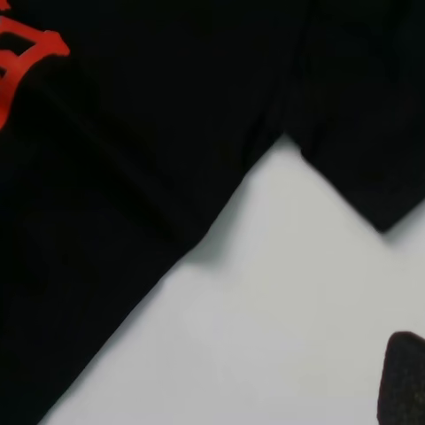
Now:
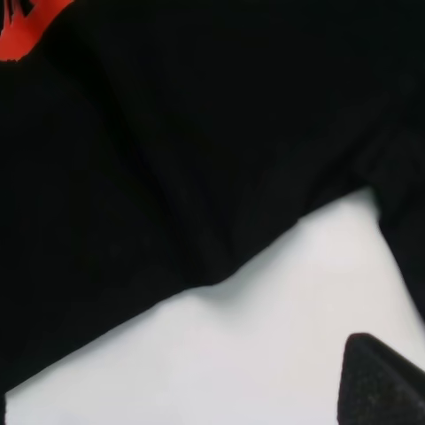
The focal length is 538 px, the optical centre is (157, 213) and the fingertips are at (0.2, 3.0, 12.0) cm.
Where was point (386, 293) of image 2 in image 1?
[329, 207]
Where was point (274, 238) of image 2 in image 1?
[228, 196]
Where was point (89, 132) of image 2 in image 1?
[68, 166]
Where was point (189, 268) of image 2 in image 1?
[173, 242]
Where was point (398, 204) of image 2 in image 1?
[312, 137]
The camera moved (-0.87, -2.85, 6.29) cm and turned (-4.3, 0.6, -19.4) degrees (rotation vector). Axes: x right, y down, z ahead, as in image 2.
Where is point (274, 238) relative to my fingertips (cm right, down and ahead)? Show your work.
In image 1: (228, 196)
Lens distortion: small
Corrected for the turn = (228, 196) rotated by (4.3, -0.6, 19.4) degrees = (231, 180)
Disparity in y = 180 - 238 = -58 px
Pixels from centre = 180 - 213 = -33 px
Depth = (focal length * move down - pixels from centre * move ahead) / disparity = (538 * (-2.85) - (-33) * 6.29) / (-58) = (-1533.3 - (-207.57)) / (-58) = -1325.73 / (-58) = 22.9 cm
Right of the camera = (x - centre x) * depth / focal length = (274 - 157) * 22.9 / 538 = 5.0 cm
Down from the camera = (y - centre y) * depth / focal length = (238 - 213) * 22.9 / 538 = 1.1 cm
From the fingertips = (right, down, depth) - fingertips = (5.0, 1.1, 22.9) - (0.2, 3.0, 12.0) = (4.8, -1.9, 10.9) cm
If I closed now, would that point be between the fingertips? no
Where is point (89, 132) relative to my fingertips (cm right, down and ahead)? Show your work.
In image 1: (68, 166)
Lens distortion: small
Corrected for the turn = (68, 166) rotated by (4.3, -0.6, 19.4) degrees = (89, 97)
Disparity in y = 97 - 132 = -35 px
Pixels from centre = 97 - 213 = -116 px
Depth = (focal length * move down - pixels from centre * move ahead) / disparity = (538 * (-2.85) - (-116) * 6.29) / (-35) = (-1533.3 - (-729.64)) / (-35) = -803.66 / (-35) = 23.0 cm
Right of the camera = (x - centre x) * depth / focal length = (89 - 157) * 23.0 / 538 = -2.9 cm
Down from the camera = (y - centre y) * depth / focal length = (132 - 213) * 23.0 / 538 = -3.5 cm
From the fingertips = (right, down, depth) - fingertips = (-2.9, -3.5, 23.0) - (0.2, 3.0, 12.0) = (-3.1, -6.5, 11.0) cm
If I closed now, would that point be between the fingertips? no
